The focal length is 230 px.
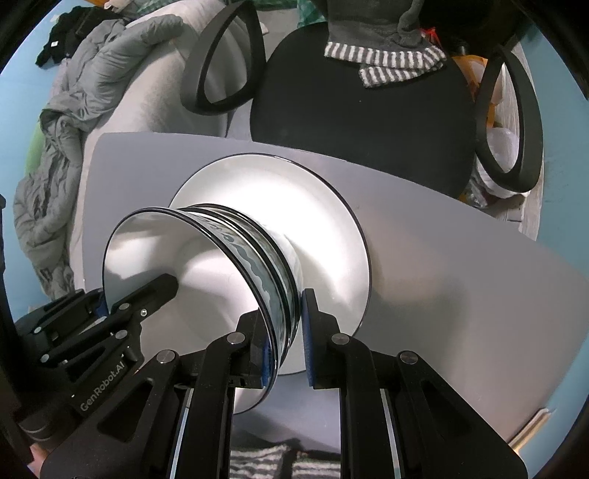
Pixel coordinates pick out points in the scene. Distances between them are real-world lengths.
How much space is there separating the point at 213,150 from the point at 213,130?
75.5cm

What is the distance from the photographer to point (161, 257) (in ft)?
0.418

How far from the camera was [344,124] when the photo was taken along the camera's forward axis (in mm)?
366

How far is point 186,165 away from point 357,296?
20.4cm

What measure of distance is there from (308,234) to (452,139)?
38.0 centimetres

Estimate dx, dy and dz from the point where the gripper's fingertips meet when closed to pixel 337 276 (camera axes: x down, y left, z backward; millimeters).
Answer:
(-13, -33, -20)

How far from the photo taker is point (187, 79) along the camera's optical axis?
270mm

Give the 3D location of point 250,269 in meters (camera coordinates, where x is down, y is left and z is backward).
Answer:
(0.010, 0.014, -0.082)

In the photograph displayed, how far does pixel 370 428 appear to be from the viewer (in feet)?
0.125

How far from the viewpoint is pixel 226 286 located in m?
0.137

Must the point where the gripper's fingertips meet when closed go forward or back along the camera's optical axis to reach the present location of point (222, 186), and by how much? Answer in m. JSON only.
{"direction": "forward", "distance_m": 0.033}

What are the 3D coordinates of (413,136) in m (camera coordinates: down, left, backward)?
(-0.191, -0.230, -0.332)

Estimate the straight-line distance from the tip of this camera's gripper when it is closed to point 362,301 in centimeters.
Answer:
5.2

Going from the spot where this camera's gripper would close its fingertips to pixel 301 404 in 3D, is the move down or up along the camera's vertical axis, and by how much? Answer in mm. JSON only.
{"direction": "down", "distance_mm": 147}

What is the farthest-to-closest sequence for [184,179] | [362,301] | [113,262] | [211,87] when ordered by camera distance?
[211,87] > [184,179] > [362,301] > [113,262]

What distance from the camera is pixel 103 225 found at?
0.262 meters

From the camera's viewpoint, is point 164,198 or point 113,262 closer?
point 113,262

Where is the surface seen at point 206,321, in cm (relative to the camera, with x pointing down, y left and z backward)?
(5.4, 5.5, -13.9)

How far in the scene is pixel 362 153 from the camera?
369mm

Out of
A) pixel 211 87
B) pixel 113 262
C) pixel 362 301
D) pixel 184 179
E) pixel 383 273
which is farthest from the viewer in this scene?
pixel 211 87

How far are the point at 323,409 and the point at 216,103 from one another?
1.561 feet

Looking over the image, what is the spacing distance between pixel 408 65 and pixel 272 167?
0.394 m

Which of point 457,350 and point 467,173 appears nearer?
point 457,350

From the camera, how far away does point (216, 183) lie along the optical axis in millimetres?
163

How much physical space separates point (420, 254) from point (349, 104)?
0.327 metres

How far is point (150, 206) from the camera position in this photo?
0.229 m

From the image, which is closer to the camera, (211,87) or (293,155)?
(293,155)
